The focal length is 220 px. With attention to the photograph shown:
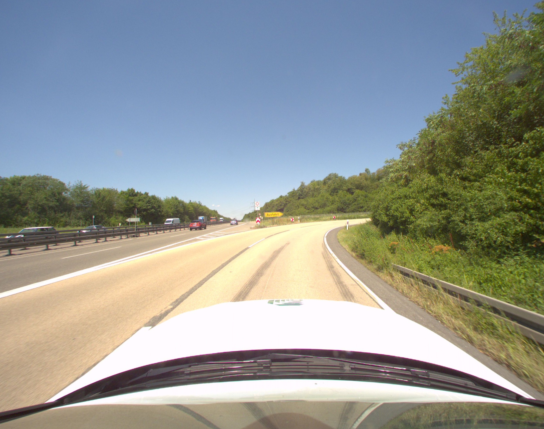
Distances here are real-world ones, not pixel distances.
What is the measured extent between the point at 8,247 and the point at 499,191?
2139cm

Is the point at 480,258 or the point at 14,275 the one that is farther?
the point at 14,275

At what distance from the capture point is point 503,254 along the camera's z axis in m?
5.65

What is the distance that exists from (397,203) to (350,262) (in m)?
6.32

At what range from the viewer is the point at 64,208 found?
62815mm

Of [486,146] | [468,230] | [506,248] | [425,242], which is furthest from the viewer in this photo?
[425,242]

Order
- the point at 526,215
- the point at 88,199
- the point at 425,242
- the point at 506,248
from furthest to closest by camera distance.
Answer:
the point at 88,199, the point at 425,242, the point at 506,248, the point at 526,215

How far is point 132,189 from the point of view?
261 feet

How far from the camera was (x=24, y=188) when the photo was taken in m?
59.1

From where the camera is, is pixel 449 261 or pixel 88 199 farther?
pixel 88 199

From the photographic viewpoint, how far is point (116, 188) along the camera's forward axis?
77517mm

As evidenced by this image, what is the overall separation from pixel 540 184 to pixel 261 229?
1976 centimetres

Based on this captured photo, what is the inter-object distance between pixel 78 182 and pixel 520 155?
85.8m

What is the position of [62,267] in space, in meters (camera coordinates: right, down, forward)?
(-6.92, 1.73, 7.52)

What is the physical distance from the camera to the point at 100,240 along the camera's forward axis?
19.5 metres

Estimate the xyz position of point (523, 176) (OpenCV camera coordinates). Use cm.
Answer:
(660, -98, 537)

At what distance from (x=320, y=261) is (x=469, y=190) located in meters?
5.63

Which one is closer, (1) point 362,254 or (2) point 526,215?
(2) point 526,215

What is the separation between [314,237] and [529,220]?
406 inches

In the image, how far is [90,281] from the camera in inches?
215

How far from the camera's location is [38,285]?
5239mm

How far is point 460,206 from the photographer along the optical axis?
7056mm

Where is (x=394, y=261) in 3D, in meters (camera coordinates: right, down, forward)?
(3.22, 1.21, 5.48)
